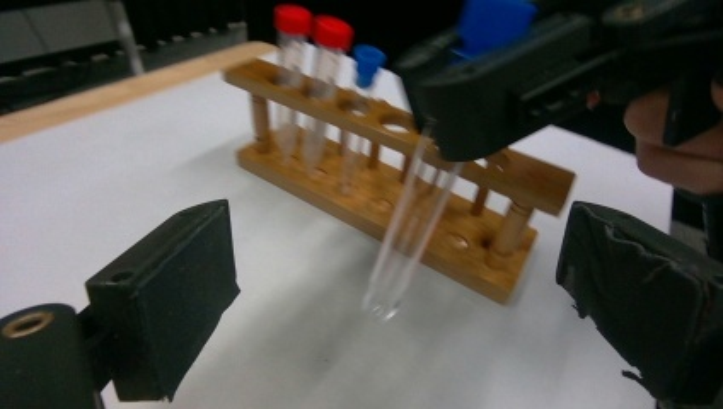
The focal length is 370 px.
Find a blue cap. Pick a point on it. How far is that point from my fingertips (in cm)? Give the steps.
Where the fingertips would meet: pixel (393, 229), depth ~ 11.4 cm
Blue cap: pixel (370, 57), depth ~ 21.2 cm
Forward = object depth - fingertip depth = 21.2 - 11.4 = 9.8 cm
Right of the fingertips ~ -0.4 cm
Down from the fingertips ~ -9.3 cm
Distance = sqrt(forward**2 + right**2 + down**2) = sqrt(9.8**2 + (-0.4)**2 + (-9.3)**2) = 13.5 cm
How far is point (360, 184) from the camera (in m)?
0.294
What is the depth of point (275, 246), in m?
0.259
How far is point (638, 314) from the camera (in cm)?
6.8
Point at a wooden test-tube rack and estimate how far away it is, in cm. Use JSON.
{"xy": [483, 239], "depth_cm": 25.9}
